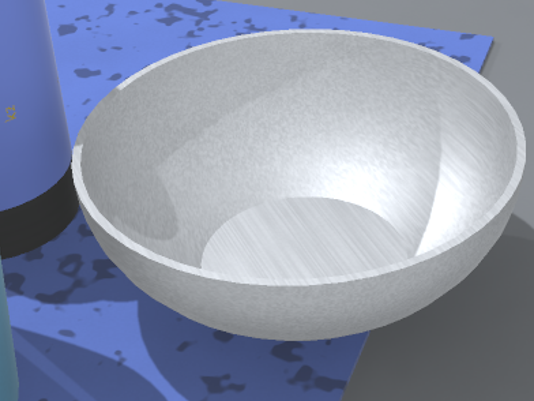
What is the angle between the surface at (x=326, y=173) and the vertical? Approximately 55 deg.
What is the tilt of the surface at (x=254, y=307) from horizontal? Approximately 78 deg.
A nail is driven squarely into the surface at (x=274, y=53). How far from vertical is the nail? Approximately 81 deg.
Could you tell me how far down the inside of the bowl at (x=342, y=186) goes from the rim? Approximately 3.6 centimetres.
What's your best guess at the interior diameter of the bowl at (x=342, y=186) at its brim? Approximately 9.9 centimetres.
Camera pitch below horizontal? Approximately 37 deg.
